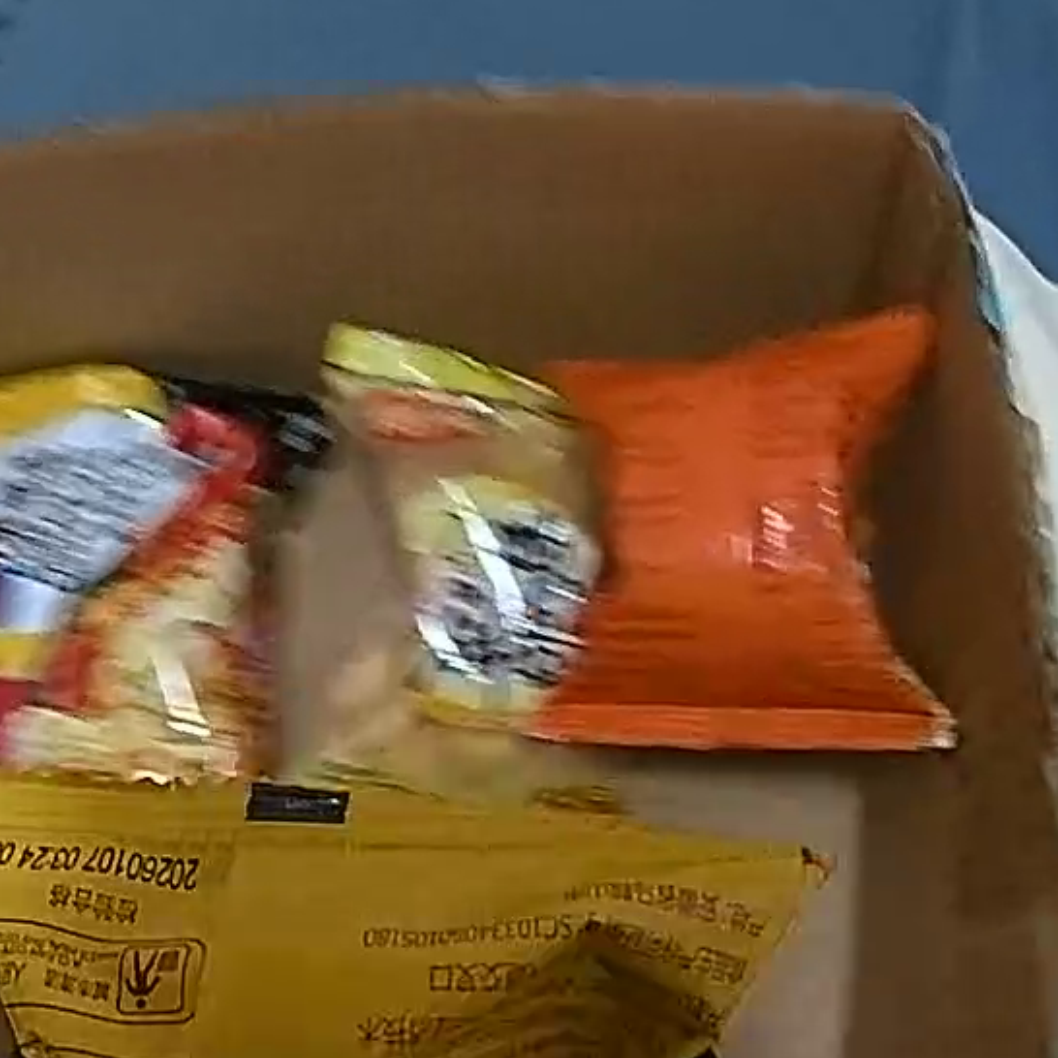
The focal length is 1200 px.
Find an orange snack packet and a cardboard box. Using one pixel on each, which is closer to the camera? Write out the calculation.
Orange snack packet: at (729, 617), depth ~ 22.3 cm
Cardboard box: at (524, 233), depth ~ 26.0 cm
Compare the depths: 22.3 < 26.0
Closer: orange snack packet
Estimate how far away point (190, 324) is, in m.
0.310
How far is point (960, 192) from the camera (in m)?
0.193
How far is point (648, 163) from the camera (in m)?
0.233
